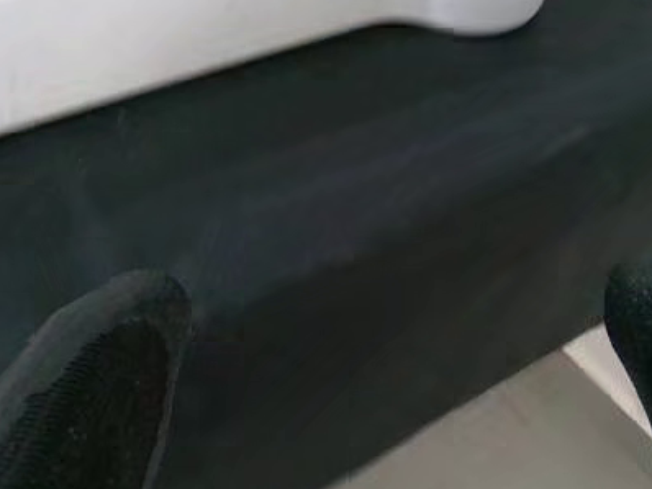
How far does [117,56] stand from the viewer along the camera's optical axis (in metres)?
0.154

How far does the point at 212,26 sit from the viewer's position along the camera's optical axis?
0.161 metres

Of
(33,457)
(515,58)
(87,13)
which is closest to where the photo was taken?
(33,457)

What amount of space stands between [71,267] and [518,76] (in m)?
0.128

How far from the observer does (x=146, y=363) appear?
0.280 ft

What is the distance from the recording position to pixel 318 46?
0.605ft

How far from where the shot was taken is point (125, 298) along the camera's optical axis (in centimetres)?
8.6

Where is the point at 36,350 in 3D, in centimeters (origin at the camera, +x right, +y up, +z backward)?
(-3.1, -1.1, -7.4)

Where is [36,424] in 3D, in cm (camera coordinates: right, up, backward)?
(-2.8, -1.7, -6.6)

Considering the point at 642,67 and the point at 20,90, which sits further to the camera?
the point at 642,67

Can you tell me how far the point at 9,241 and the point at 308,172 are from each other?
0.066 m

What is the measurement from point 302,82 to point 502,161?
5.6 cm

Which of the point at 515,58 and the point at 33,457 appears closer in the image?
the point at 33,457

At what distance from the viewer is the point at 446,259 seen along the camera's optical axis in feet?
0.545

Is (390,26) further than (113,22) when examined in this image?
Yes

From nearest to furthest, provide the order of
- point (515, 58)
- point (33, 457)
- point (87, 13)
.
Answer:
point (33, 457)
point (87, 13)
point (515, 58)

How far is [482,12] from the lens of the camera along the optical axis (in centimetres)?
18.2

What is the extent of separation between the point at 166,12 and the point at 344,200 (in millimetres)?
60

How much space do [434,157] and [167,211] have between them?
0.066 meters

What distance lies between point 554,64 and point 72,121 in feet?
0.435

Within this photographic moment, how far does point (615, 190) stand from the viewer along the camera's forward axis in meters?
0.189

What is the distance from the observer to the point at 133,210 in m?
0.147

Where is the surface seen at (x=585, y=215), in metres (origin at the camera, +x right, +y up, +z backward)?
(0.075, 0.008, -0.188)
